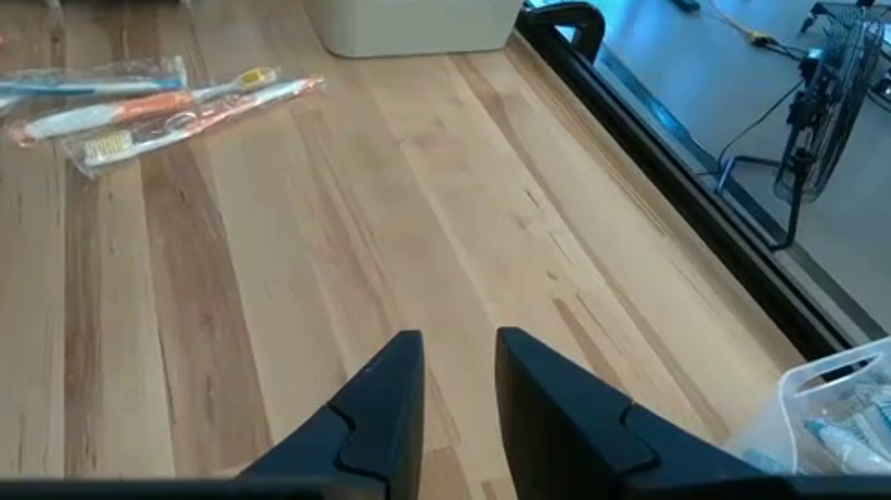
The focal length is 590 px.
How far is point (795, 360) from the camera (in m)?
0.359
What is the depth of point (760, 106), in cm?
231.8
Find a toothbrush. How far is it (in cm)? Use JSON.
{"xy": [104, 114], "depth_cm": 40.4}
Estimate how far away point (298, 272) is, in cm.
34.6
